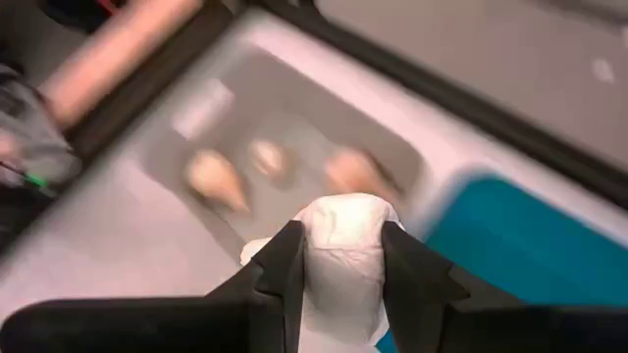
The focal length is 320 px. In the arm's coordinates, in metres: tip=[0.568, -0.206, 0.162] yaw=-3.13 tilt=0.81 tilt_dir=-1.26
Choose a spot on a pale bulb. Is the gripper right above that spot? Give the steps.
Pale bulb: at (342, 244)
Going straight down, the gripper lands at: (345, 232)
Error right in the image: about 0.003 m
Error up in the image: about -0.008 m
Image right, in the arm's axes = (cos(yaw), sin(yaw)) = (cos(-3.13), sin(-3.13)) = (-1.000, -0.012)
Image up, in the arm's axes = (-sin(yaw), cos(yaw)) = (0.012, -1.000)
Move = error right * image right + error up * image up = 0.003 * (-1.000, -0.012) + (-0.008) * (0.012, -1.000) = (-0.003, 0.008) m
New position = tip + move = (0.568, -0.206) + (-0.003, 0.008) = (0.565, -0.198) m
Length of the move = sqrt((-0.003)^2 + 0.008^2) = 0.009 m
Lined up (within 0.02 m)? 0.009 < 0.02, so yes
